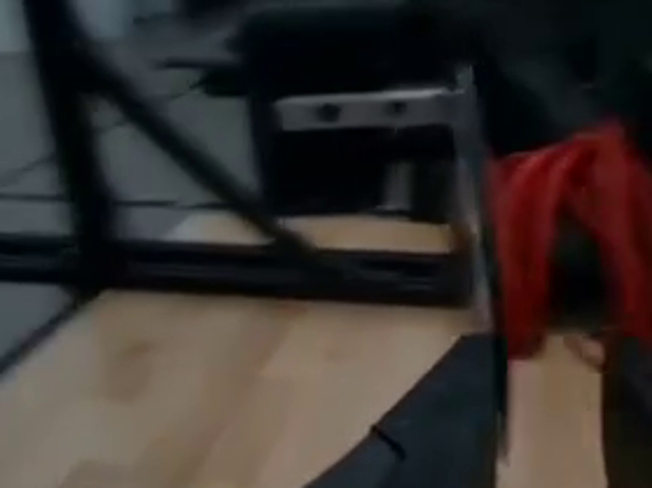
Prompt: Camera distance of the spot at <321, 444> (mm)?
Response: Depth: 540 millimeters.

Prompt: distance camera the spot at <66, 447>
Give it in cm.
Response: The camera is 57.0 centimeters from the spot at <66, 447>.

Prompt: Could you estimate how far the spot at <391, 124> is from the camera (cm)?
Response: It's about 22.5 centimeters away.

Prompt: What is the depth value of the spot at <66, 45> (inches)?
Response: Depth: 27.1 inches.

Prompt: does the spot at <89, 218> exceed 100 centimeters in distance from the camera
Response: no

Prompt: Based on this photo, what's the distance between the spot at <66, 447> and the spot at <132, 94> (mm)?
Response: Around 304 millimeters, point to point.

